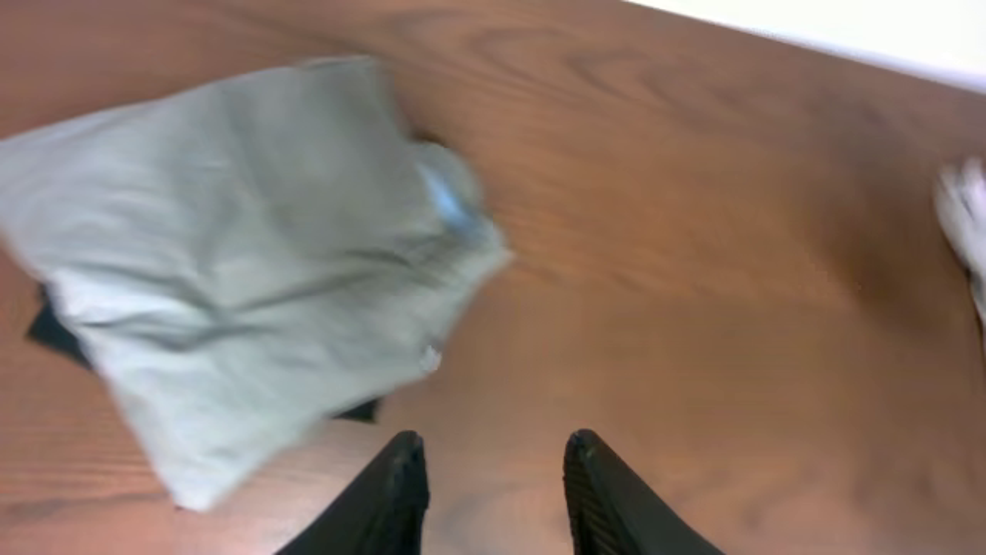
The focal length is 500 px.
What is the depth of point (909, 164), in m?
0.664
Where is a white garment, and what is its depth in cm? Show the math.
Pixel: (241, 244)
Edge pixels: (80, 340), (407, 140)
Apparent size = sqrt((407 - 80)^2 + (340 - 140)^2) = 383 px
Physical size: about 24.3 cm
Depth = focal length * physical size / apparent size = 500 * 24.3 / 383 = 31.7 cm
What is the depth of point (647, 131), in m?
0.567
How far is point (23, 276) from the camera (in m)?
0.383
